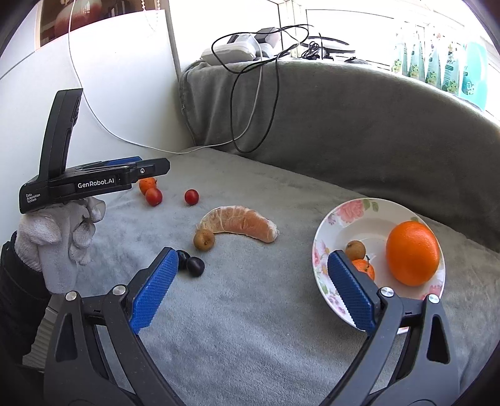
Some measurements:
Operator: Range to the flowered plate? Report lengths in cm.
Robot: Approximately 22.0 cm.
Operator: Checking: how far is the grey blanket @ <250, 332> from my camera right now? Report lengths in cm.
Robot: Roughly 15.7 cm.
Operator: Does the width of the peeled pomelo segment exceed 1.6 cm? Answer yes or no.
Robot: yes
